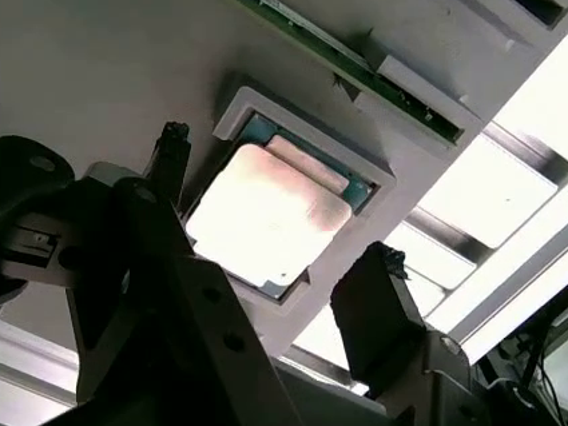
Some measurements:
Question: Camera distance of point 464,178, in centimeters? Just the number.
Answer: 19.3

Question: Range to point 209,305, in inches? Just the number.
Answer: 3.2

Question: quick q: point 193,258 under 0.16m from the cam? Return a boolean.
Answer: true

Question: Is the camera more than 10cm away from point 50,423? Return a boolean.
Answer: false

